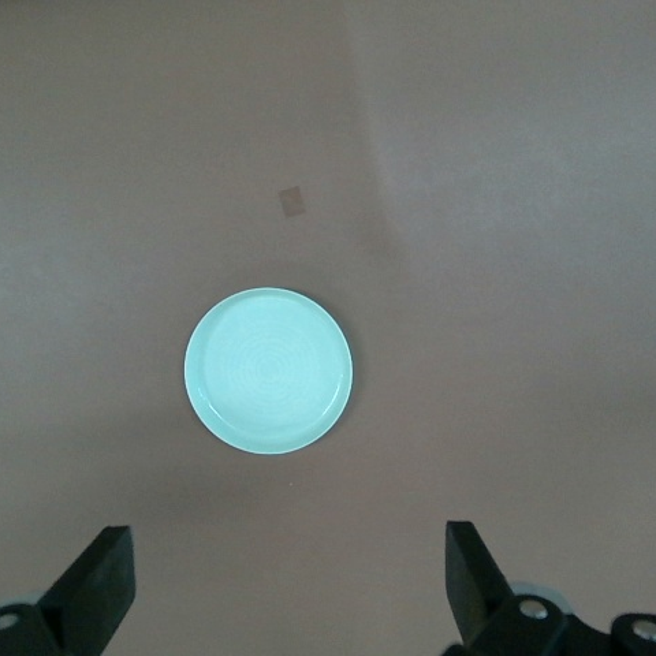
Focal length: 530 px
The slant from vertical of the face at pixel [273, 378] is 90 degrees.
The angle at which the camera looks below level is 86 degrees.
